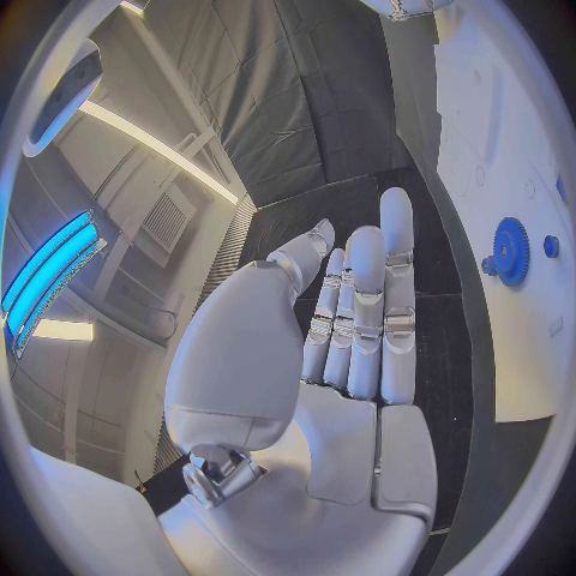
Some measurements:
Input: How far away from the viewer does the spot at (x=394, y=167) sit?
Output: 88.4 centimetres
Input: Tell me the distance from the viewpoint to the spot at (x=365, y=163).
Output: 95.4 centimetres
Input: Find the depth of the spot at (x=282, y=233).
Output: 114.0 centimetres
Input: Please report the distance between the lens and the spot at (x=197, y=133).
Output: 184.6 centimetres
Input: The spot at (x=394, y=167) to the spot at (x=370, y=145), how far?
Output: 21.5 centimetres
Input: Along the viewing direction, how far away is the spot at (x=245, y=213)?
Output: 160.8 centimetres
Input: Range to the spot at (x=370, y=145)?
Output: 84.9 centimetres
